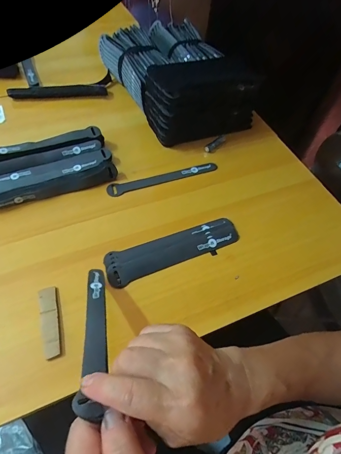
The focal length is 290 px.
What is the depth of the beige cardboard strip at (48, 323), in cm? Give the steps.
Endpoints: (47, 288), (53, 359)
Actual size ≈ 8.7 cm
Size in the image = √((53 − 47)² + (359 − 288)²) = 71 px
Depth = focal length × actual size / size in the image = 290 × 8.7 / 71 = 35.5 cm
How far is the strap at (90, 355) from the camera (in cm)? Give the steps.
Endpoints: (96, 269), (88, 421)
Actual size ≈ 14.9 cm
Size in the image = √((96 − 88)² + (421 − 269)²) = 152 px
Depth = focal length × actual size / size in the image = 290 × 14.9 / 152 = 28.4 cm
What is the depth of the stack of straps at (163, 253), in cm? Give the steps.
Endpoints: (106, 274), (236, 230)
Actual size ≈ 19.7 cm
Size in the image = √((236 − 106)² + (274 − 230)²) = 137 px
Depth = focal length × actual size / size in the image = 290 × 19.7 / 137 = 41.7 cm
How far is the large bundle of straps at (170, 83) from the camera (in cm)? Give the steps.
Endpoints: (111, 75), (261, 76)
Actual size ≈ 30.1 cm
Size in the image = √((261 − 111)² + (76 − 75)²) = 150 px
Depth = focal length × actual size / size in the image = 290 × 30.1 / 150 = 58.2 cm
